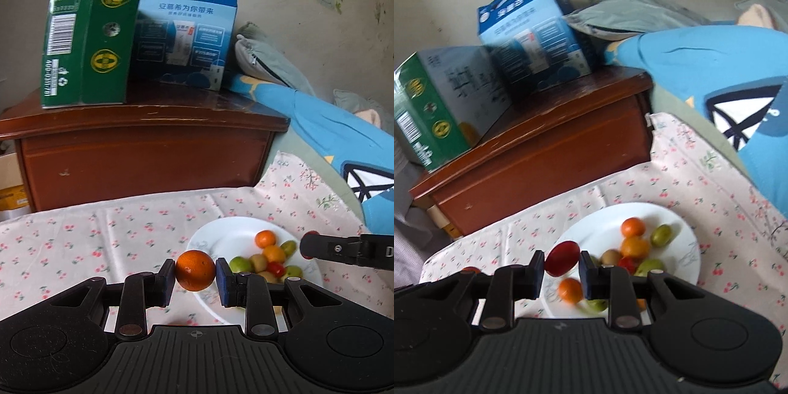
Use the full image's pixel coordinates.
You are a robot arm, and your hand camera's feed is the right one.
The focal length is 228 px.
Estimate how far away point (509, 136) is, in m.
0.340
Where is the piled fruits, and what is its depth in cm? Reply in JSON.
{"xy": [636, 247], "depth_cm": 24.9}
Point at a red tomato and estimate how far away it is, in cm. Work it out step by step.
Location: (562, 262)
Edges: (547, 273), (577, 244)
Size in the image = √((577 - 547)² + (273 - 244)²) = 42 px
Actual size ≈ 2.6 cm
Distance = focal length × actual size / size in the image = 228 × 2.6 / 42 = 14.1 cm
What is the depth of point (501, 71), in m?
0.521
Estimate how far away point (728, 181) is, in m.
0.200
